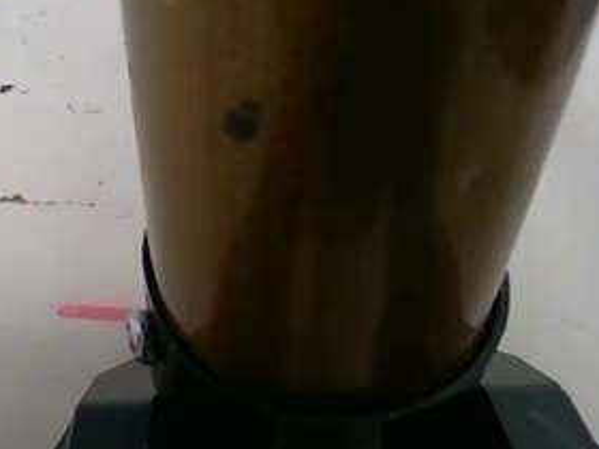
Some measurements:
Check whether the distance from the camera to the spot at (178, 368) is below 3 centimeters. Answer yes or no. no
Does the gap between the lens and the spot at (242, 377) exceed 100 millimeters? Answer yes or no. no
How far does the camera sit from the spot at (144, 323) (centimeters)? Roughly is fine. 7 centimeters
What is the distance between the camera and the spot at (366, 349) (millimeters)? 62 millimeters
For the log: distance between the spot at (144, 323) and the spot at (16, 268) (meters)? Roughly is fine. 0.05 meters
